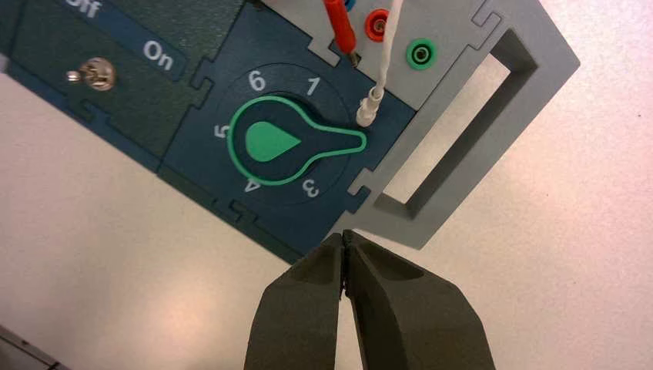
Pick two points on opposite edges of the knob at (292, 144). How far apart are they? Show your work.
Physical size ~ 3.8 cm
Edge pixels: (273, 185), (308, 111)
Apparent size = sqrt((308 - 273)**2 + (185 - 111)**2) = 82 px
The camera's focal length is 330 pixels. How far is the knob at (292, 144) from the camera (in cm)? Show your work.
Depth = focal length * physical size / apparent size = 330 * 3.8 / 82 = 15.3 cm
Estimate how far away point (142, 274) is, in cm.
30.9
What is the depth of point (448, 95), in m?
0.16
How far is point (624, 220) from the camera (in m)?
0.24
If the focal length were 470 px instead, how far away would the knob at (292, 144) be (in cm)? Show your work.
Depth = focal length * physical size / apparent size = 470 * 3.8 / 82 = 21.8 cm
